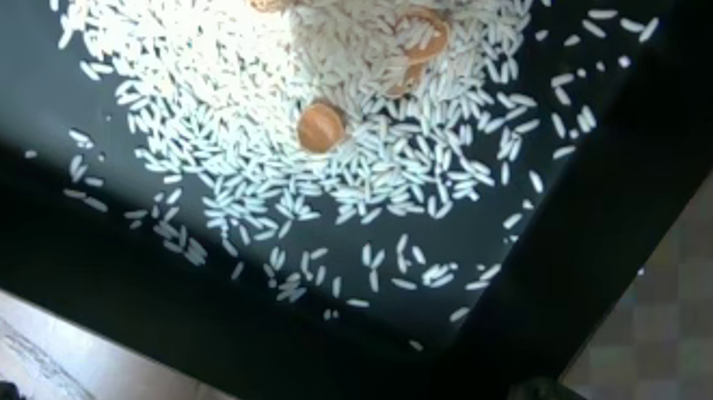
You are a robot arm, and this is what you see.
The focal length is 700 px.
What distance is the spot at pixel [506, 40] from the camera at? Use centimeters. About 18.8 cm.
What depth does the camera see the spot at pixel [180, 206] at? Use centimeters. About 20.1 cm.
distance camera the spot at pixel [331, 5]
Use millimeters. Roughly 179 mm from the viewpoint.
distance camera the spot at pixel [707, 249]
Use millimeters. Maybe 212 mm.
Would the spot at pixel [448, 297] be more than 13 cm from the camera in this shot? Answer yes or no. Yes.
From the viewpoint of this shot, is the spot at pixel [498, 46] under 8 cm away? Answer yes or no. No.
